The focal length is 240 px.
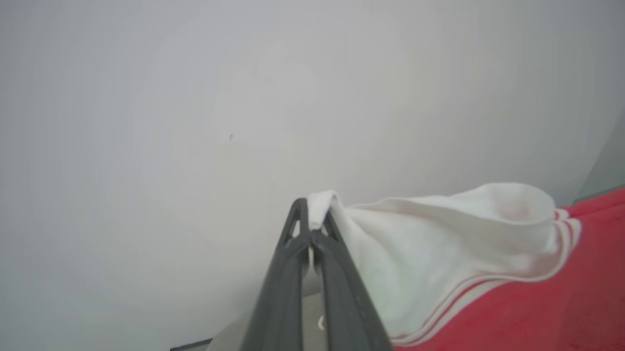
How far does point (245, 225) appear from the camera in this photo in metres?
0.48

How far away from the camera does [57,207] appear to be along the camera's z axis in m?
0.43

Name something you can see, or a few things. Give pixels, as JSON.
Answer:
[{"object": "white sleeve", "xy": [439, 244]}]

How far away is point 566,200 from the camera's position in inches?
21.22

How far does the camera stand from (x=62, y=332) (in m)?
0.55

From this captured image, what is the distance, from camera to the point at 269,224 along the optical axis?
483 millimetres

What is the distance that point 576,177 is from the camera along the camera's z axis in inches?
19.67

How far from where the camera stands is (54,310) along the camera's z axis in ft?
1.83
